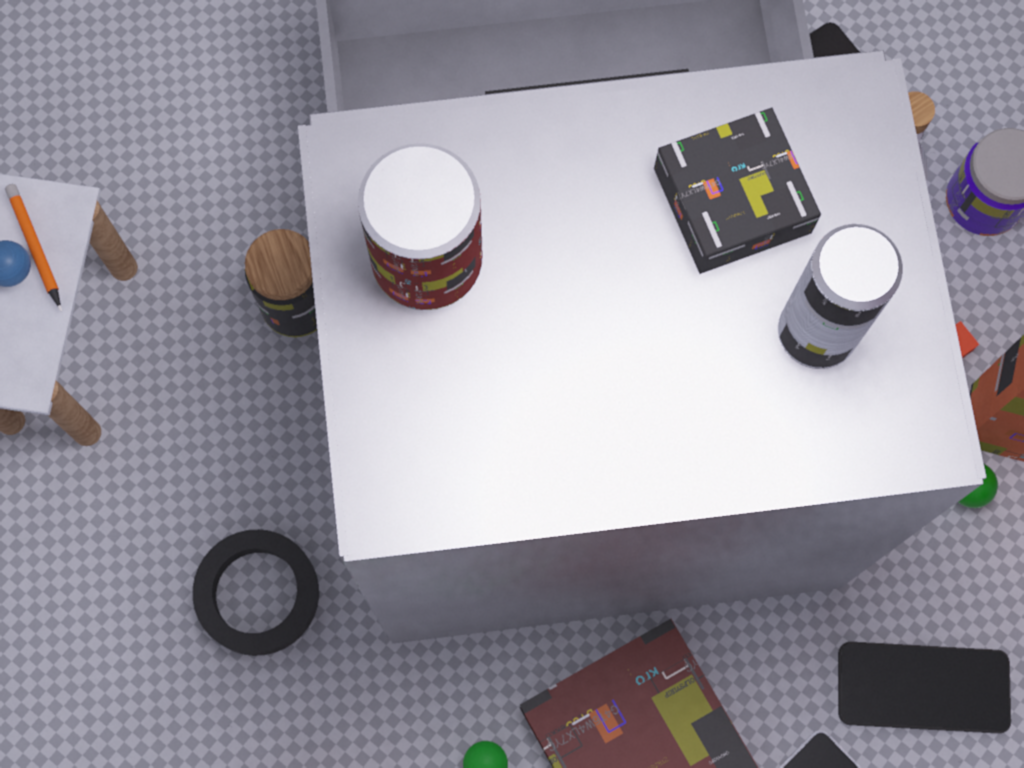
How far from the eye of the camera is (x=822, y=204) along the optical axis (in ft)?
3.651

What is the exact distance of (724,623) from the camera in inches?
59.19

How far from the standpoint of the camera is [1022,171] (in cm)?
151.9

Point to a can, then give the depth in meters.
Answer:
(839,295), 0.955 meters

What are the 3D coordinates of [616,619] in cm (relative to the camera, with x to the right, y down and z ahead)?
(9.5, 21.4, 150.4)

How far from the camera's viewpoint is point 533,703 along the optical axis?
1.451 metres

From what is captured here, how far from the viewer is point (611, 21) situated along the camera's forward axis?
1.483 meters

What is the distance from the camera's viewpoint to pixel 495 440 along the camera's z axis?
1.069 m

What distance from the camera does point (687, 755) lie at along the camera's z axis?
4.724ft

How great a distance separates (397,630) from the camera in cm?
141.2

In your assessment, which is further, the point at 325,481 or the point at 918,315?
the point at 325,481

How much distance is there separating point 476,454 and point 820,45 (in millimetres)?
768

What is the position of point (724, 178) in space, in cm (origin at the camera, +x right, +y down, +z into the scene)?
(13.8, -13.3, 107.8)

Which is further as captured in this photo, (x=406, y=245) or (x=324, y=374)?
(x=324, y=374)

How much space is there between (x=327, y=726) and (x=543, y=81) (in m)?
0.604

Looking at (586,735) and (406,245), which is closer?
(406,245)

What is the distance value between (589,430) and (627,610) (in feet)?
1.452

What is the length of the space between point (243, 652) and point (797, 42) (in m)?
0.711
